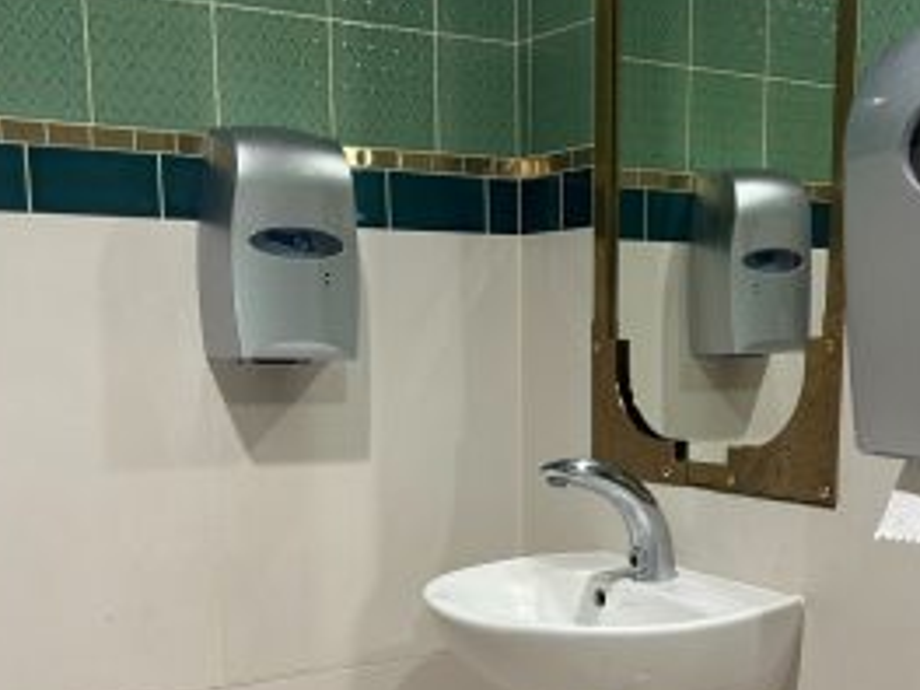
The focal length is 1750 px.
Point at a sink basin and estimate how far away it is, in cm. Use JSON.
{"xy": [617, 635], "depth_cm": 162.7}
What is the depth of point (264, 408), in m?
1.95
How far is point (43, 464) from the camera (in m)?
1.83
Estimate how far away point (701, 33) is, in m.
1.84
